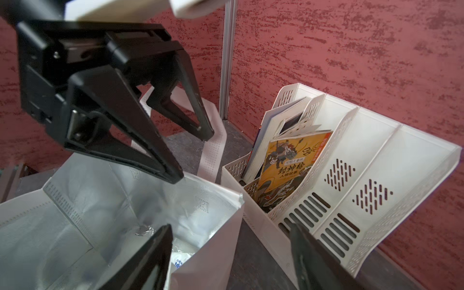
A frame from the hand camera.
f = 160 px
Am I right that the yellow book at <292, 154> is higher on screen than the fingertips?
Yes.
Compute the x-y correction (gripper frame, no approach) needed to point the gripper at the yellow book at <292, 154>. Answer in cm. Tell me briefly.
Go 13.4 centimetres to the right and 9.1 centimetres down.
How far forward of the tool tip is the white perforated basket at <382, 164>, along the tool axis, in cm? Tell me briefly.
About 24.5 centimetres.
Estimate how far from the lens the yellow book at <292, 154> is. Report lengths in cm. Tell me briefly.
Maybe 34.9 centimetres.
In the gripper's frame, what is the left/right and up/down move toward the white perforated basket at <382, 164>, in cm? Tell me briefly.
It's 34.2 centimetres to the right and 11.7 centimetres down.
